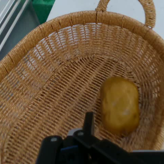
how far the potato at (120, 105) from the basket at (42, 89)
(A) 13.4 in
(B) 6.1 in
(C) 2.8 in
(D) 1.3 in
B
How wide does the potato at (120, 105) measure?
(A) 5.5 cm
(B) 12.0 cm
A
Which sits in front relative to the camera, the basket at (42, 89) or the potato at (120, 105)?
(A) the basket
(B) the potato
B
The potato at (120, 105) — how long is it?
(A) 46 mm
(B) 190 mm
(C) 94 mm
C
